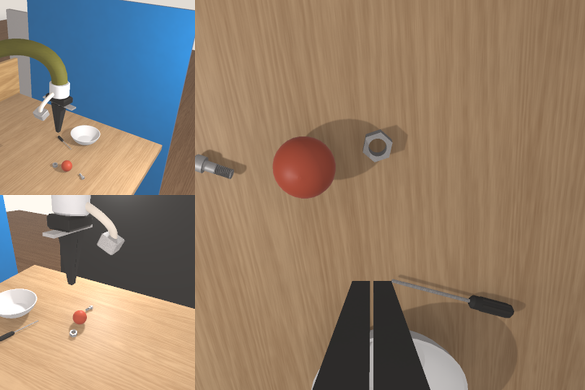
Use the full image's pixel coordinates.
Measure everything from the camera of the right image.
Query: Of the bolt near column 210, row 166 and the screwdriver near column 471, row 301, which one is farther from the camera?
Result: The screwdriver, I'd say.
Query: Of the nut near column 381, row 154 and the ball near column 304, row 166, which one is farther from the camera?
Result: The nut, I'd say.
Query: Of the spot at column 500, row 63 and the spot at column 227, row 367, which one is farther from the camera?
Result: The spot at column 227, row 367, I'd say.
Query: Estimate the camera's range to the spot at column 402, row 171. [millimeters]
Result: 278 mm.
